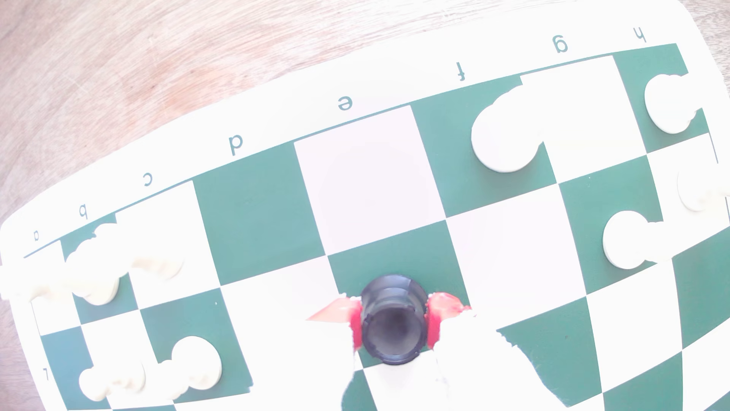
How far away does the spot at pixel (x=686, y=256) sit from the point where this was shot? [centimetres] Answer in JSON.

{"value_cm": 13.4}

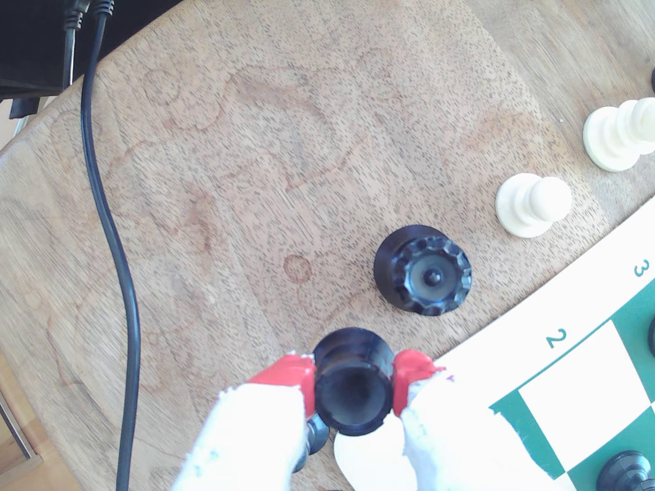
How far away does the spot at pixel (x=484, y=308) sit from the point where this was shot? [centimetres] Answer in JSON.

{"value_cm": 15.8}

